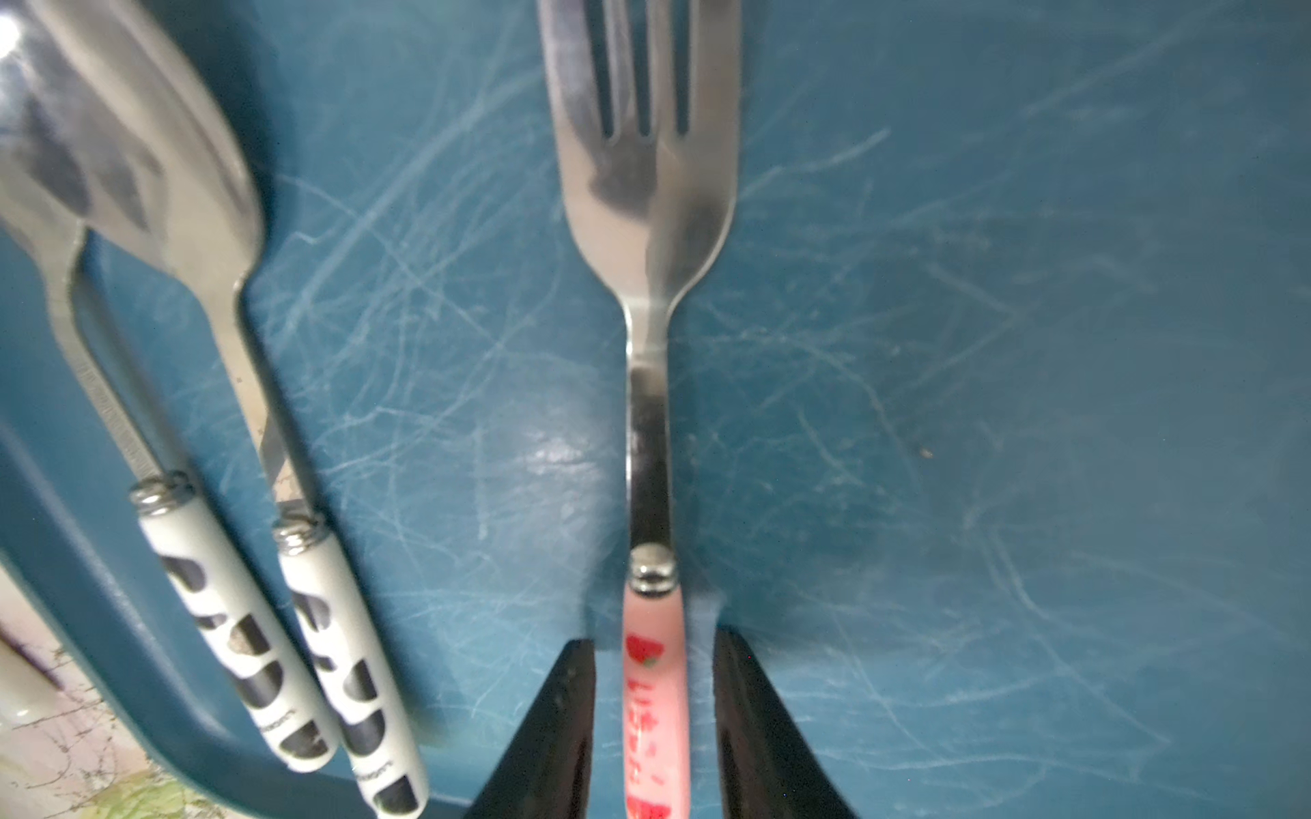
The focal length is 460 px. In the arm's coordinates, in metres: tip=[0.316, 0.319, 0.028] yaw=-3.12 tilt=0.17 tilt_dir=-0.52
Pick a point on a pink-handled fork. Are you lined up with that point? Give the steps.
Pink-handled fork: at (650, 213)
Going straight down, the gripper lands at: (651, 665)
Error right in the picture: about -0.001 m
Error up in the picture: about 0.081 m
Picture right, in the arm's axes = (cos(yaw), sin(yaw)) = (cos(-3.12), sin(-3.12)) = (-1.000, -0.022)
Picture up, in the arm's axes = (-sin(yaw), cos(yaw)) = (0.022, -1.000)
Move = error right * picture right + error up * picture up = -0.001 * (-1.000, -0.022) + 0.081 * (0.022, -1.000) = (0.003, -0.081) m
Target = tip + move = (0.316, 0.319) + (0.003, -0.081) = (0.319, 0.238) m
Length of the move = sqrt(0.003^2 + (-0.081)^2) = 0.081 m
Lined up (within 0.02 m)? 0.081 >= 0.02, so no
